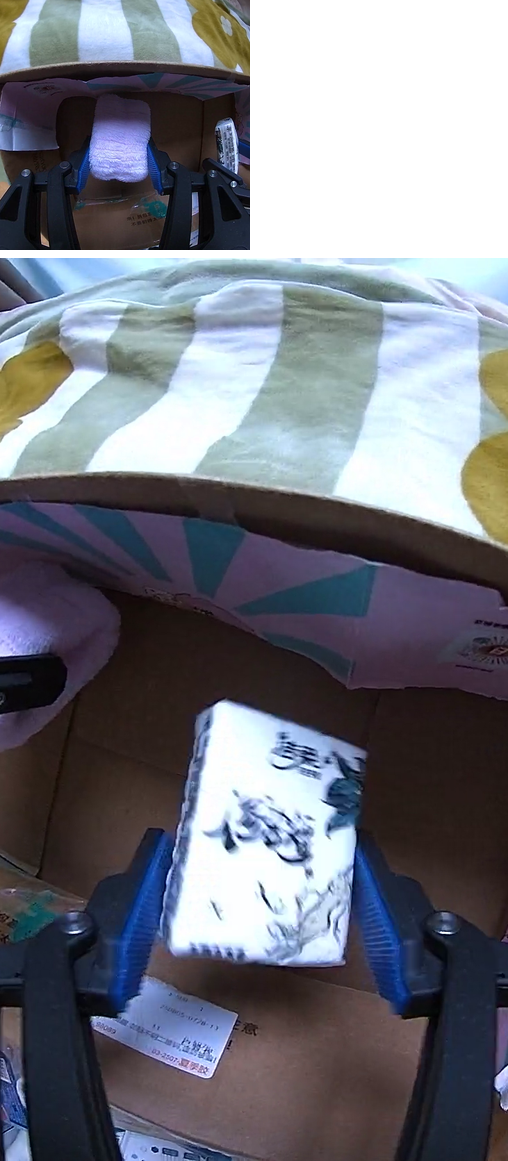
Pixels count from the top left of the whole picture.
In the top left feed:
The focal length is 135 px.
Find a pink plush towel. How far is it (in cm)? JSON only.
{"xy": [121, 138], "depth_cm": 10.0}
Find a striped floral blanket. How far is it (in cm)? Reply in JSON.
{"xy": [102, 26], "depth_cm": 15.8}
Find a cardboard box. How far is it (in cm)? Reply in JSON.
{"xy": [111, 67], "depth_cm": 6.9}
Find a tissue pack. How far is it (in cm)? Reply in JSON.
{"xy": [227, 145], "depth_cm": 9.9}
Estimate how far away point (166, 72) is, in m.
0.08
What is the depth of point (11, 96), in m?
0.07
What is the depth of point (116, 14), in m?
0.18
